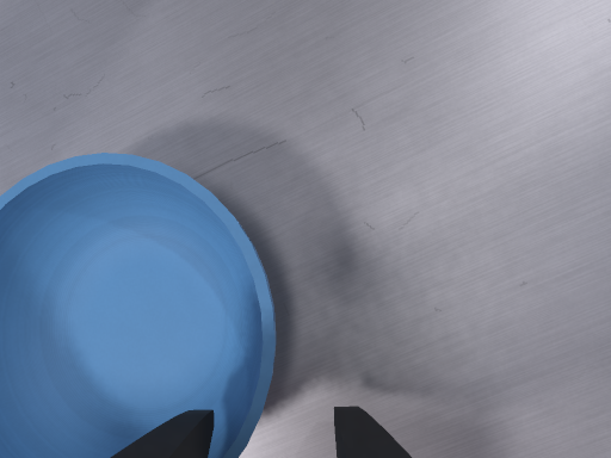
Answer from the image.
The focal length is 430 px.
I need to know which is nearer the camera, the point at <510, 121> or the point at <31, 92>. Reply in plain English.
Of the point at <510, 121> and the point at <31, 92>, the lower depth value goes to the point at <510, 121>.
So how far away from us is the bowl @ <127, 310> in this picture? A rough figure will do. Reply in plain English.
The bowl @ <127, 310> has a depth from the camera of 14cm.
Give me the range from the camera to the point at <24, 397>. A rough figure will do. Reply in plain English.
The distance between the lens and the point at <24, 397> is 13cm.
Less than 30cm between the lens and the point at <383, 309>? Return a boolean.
true
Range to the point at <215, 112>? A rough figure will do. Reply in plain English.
The distance between the camera and the point at <215, 112> comes out to 14cm.
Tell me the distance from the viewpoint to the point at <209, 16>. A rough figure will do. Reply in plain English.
In camera coordinates, the point at <209, 16> has a depth of 14cm.
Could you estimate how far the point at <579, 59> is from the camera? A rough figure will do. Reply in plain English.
Relative to the camera, the point at <579, 59> sits at a depth of 12cm.
